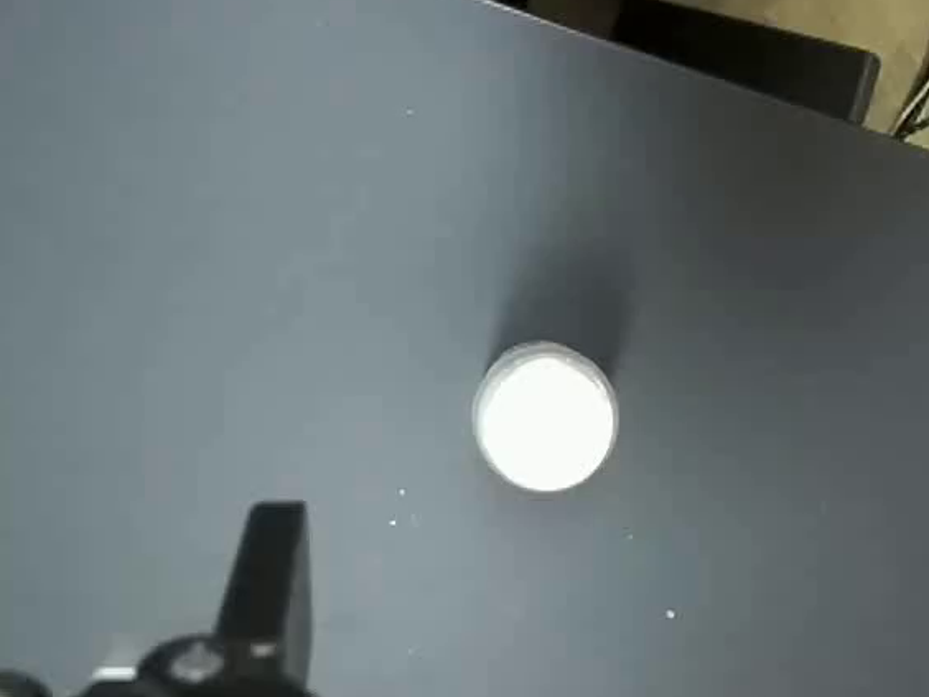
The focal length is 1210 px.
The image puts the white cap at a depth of 0.391 m.
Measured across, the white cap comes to 0.046 m.
